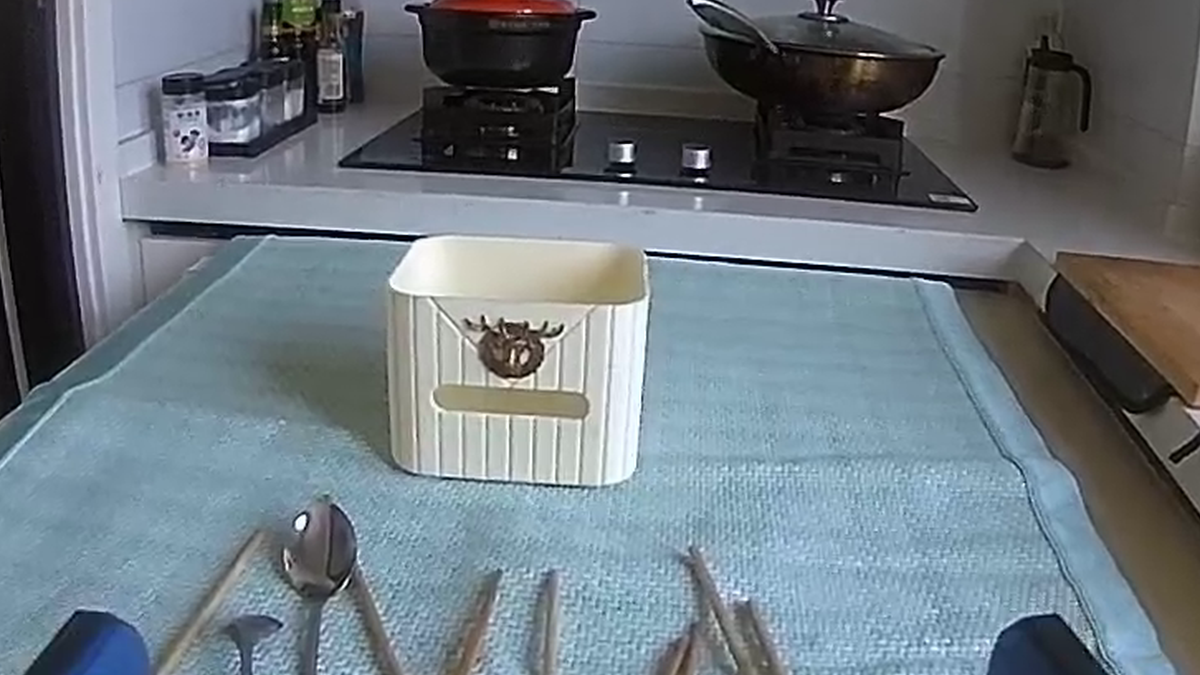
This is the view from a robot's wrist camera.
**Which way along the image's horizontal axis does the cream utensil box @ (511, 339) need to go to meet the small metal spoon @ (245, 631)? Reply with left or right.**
Left.

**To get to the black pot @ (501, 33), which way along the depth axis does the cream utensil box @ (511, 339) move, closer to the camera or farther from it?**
Farther.

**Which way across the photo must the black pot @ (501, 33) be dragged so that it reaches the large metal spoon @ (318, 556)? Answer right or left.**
Left.

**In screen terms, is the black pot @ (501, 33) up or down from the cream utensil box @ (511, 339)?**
Up.

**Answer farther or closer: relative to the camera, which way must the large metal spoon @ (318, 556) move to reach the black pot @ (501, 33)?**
Farther.

